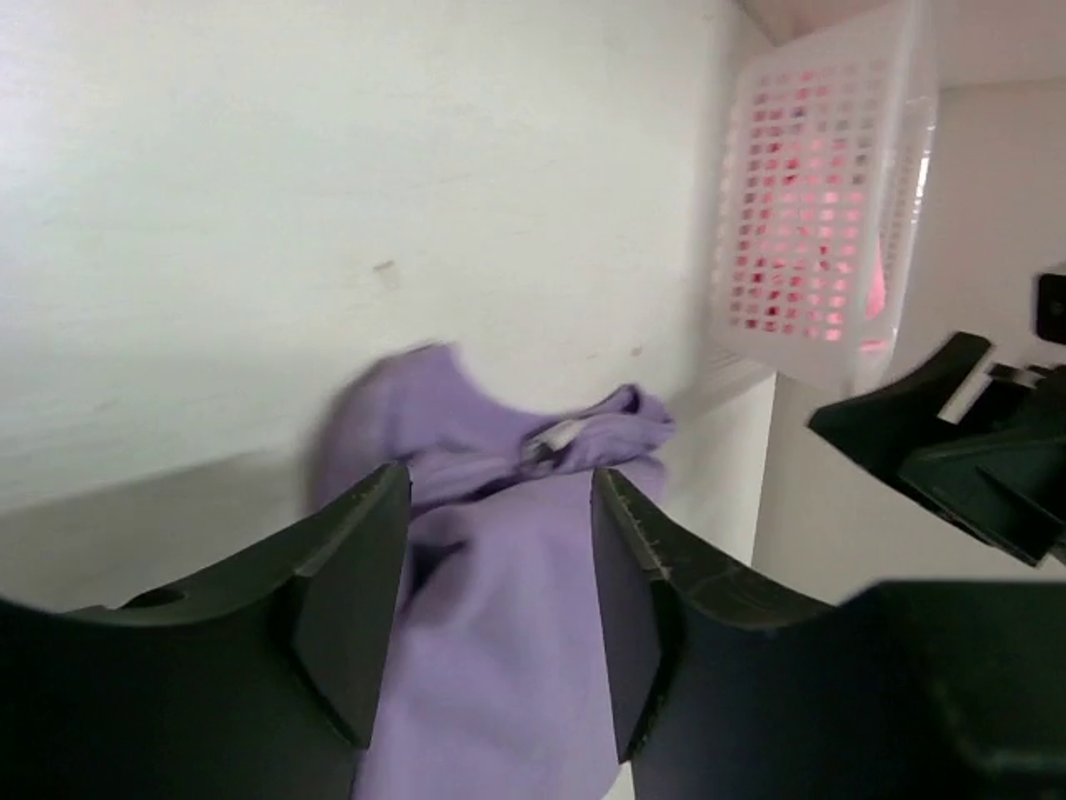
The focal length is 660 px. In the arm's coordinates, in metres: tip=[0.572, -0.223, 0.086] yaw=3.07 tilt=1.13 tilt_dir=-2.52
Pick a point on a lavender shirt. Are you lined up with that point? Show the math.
Lavender shirt: at (493, 709)
Going straight down, the gripper lands at: (296, 432)
Offset right in the image ≈ 0.052 m
Offset up in the image ≈ -0.118 m
Image right, in the arm's axes = (cos(yaw), sin(yaw)) = (cos(3.07), sin(3.07)) = (-0.997, 0.072)
Image up, in the arm's axes = (-sin(yaw), cos(yaw)) = (-0.072, -0.997)
Move = offset right × image right + offset up × image up = 0.052 × (-0.997, 0.072) + (-0.118) × (-0.072, -0.997) = (-0.043, 0.121) m
New position = tip + move = (0.572, -0.223) + (-0.043, 0.121) = (0.529, -0.102) m
Distance to move = √((-0.043)² + 0.121²) = 0.128 m
Lined up (within 0.02 m)? 0.128 ≥ 0.02, so no
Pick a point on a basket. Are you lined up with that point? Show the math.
Basket: at (835, 109)
Going straight down, the gripper lands at: (296, 432)
Offset right in the image ≈ 0.349 m
Offset up in the image ≈ 0.125 m
Image right, in the arm's axes = (cos(yaw), sin(yaw)) = (cos(3.07), sin(3.07)) = (-0.997, 0.072)
Image up, in the arm's axes = (-sin(yaw), cos(yaw)) = (-0.072, -0.997)
Move = offset right × image right + offset up × image up = 0.349 × (-0.997, 0.072) + 0.125 × (-0.072, -0.997) = (-0.357, -0.099) m
New position = tip + move = (0.572, -0.223) + (-0.357, -0.099) = (0.215, -0.322) m
Distance to move = √((-0.357)² + (-0.099)²) = 0.370 m
Lined up (within 0.02 m)? 0.370 ≥ 0.02, so no
